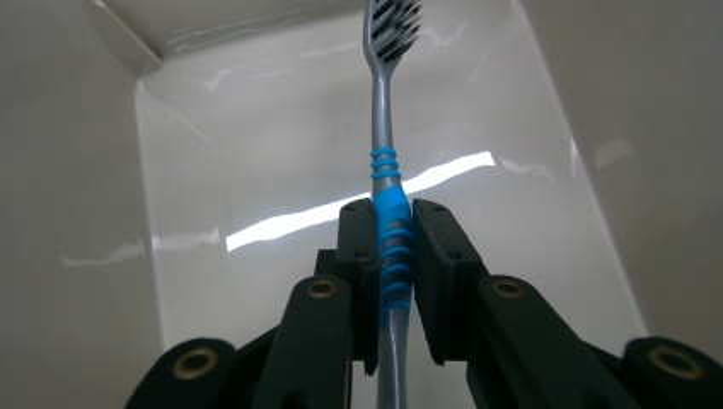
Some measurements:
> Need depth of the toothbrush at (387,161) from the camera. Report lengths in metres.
It's roughly 0.096 metres from the lens.
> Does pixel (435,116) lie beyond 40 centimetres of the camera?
No.
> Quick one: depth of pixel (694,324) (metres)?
Roughly 0.114 metres from the viewpoint.
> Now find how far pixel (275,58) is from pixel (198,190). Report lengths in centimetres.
That's roughly 6.4 centimetres.
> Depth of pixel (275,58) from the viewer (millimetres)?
Roughly 158 millimetres.
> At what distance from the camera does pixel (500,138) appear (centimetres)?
Maybe 14.9 centimetres.
